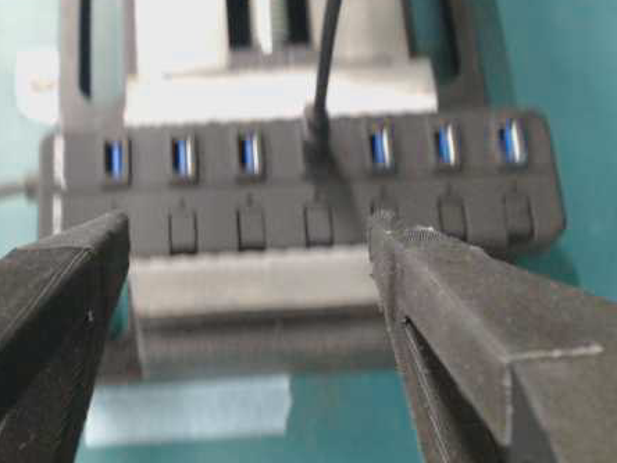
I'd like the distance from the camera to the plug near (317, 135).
I'd estimate 26.6 centimeters.

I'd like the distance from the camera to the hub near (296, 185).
I'd estimate 28.0 centimeters.

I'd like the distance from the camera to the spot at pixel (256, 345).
I'd estimate 27.2 centimeters.

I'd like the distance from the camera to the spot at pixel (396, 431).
I'd estimate 31.4 centimeters.

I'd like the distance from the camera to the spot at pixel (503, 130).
I'd estimate 29.2 centimeters.

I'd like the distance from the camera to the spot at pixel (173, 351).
I'd estimate 27.1 centimeters.

